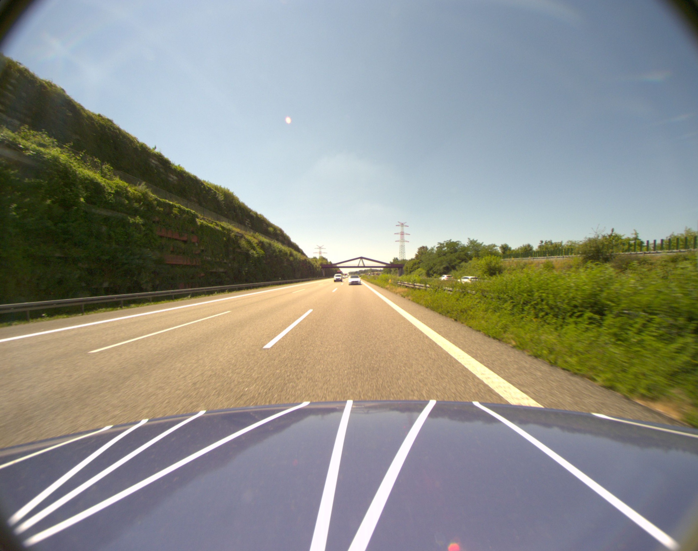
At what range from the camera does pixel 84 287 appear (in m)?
14.7

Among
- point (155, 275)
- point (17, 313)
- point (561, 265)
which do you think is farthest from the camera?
point (561, 265)

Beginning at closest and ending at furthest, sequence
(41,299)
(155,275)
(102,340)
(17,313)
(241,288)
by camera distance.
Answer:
(102,340) < (17,313) < (41,299) < (155,275) < (241,288)

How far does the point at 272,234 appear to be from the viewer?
7067 cm

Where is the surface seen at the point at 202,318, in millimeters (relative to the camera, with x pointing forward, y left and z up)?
(10218, 6182, -1684)

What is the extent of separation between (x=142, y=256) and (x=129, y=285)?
2.48m

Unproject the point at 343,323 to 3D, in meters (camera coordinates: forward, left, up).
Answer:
(8.33, 0.25, -1.55)

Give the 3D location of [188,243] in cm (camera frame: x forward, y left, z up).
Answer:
(2501, 1655, 353)

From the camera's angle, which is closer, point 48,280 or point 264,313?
point 264,313

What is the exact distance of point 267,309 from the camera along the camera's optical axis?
1229 centimetres

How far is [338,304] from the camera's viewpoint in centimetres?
1356

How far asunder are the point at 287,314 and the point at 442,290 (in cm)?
760

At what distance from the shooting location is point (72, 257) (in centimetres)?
1406

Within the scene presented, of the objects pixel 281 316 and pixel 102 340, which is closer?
pixel 102 340

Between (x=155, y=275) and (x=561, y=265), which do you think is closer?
(x=155, y=275)

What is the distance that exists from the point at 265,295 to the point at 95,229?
11.6 metres

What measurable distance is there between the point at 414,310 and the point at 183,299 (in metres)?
18.2

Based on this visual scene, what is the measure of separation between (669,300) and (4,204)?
2231 centimetres

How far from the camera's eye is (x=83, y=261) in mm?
14764

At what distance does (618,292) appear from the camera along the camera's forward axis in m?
4.47

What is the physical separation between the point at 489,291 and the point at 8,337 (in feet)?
51.2

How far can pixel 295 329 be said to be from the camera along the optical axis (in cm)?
762

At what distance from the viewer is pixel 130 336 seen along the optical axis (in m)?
7.31
